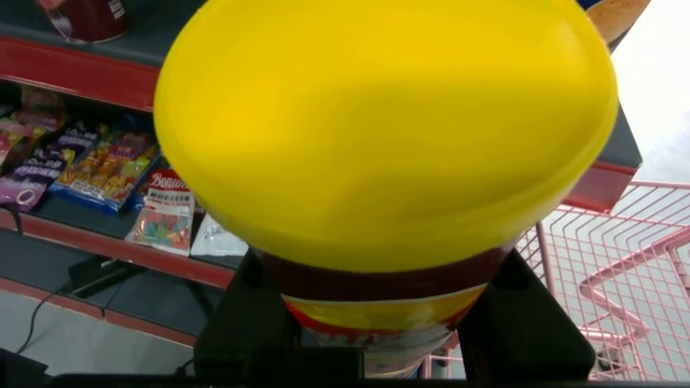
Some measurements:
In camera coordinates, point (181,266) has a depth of 66cm.
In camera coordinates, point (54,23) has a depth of 31cm.
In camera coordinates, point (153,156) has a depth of 75cm.
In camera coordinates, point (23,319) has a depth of 102cm.
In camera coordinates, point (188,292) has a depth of 101cm.
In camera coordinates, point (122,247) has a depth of 67cm.
